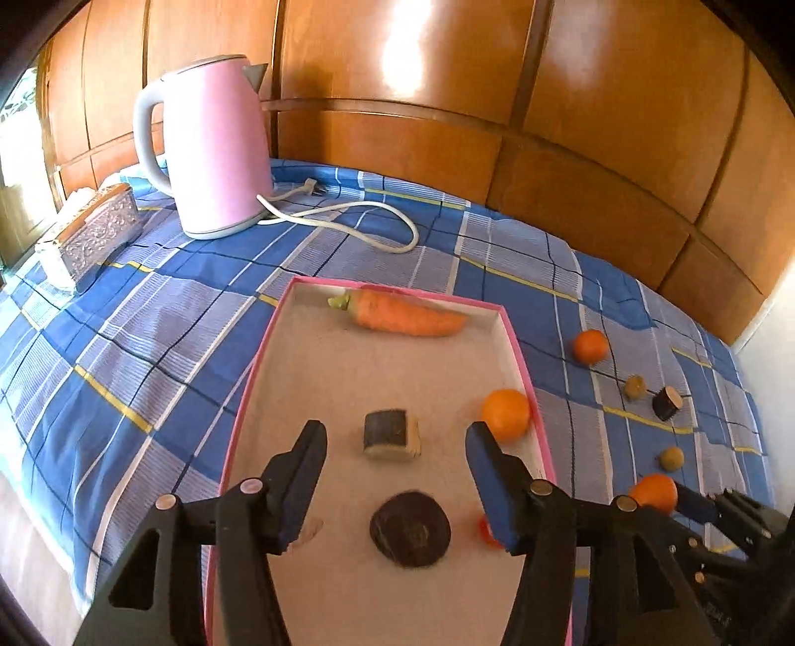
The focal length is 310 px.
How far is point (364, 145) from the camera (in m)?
0.41
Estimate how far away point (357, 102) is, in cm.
35.5
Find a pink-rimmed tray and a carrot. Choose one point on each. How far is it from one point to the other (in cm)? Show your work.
Pink-rimmed tray: pixel (318, 366), depth ≈ 22.1 cm
Carrot: pixel (376, 310), depth ≈ 23.4 cm
Difference across the image ≈ 6.0 cm
Depth difference = 23.4 − 22.1 = 1.3 cm
Distance = √(difference across the image² + depth difference²) = √(6.0² + 1.3²) = 6.1 cm
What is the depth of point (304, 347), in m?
0.23
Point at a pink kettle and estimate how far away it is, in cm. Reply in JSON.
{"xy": [213, 126], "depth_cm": 23.5}
